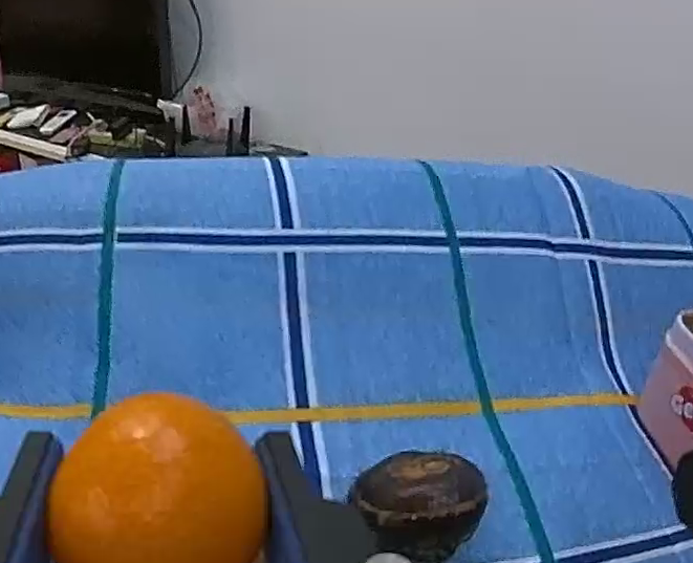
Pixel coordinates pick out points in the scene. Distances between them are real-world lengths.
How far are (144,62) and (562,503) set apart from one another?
1596 mm

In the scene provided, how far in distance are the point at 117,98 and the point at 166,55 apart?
198 mm

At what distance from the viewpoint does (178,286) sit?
25.8 cm

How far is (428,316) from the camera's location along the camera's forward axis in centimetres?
27.8

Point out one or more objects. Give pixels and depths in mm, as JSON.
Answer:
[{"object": "blue checked cloth", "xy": [194, 307], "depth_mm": 256}, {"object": "dark brown fruit", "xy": [423, 502], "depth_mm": 182}]

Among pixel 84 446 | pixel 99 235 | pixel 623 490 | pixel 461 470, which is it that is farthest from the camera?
pixel 99 235

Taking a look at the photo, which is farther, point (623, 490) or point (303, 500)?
point (623, 490)

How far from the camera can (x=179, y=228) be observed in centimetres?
27.1

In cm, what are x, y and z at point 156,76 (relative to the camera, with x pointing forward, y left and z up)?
(155.2, 47.2, 53.9)

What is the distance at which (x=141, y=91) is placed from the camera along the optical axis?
1.596m

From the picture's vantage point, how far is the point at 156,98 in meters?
1.569

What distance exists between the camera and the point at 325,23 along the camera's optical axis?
1417 millimetres

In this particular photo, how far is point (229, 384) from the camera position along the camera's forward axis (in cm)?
24.4

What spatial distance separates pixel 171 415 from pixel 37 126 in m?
1.813

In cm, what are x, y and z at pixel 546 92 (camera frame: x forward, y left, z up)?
(124.2, -43.0, 37.5)

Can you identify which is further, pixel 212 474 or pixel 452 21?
pixel 452 21

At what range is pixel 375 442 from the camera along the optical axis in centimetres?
23.6

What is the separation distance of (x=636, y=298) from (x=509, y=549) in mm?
165
